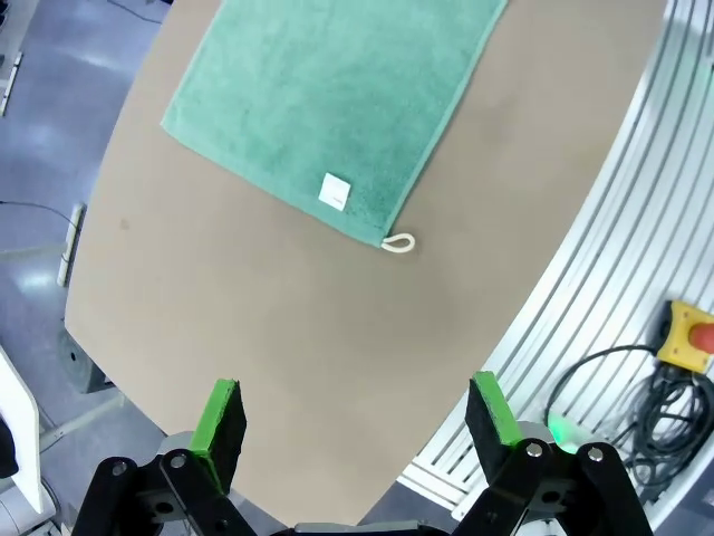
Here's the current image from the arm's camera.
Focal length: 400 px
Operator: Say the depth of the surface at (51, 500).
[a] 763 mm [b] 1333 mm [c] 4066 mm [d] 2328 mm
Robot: d
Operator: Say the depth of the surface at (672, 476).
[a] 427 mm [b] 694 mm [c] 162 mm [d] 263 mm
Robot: a
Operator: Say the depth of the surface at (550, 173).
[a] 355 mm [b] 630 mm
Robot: a
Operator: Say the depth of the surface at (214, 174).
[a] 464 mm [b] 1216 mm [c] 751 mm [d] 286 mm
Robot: a
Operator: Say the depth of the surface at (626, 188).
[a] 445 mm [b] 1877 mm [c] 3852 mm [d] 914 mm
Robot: a
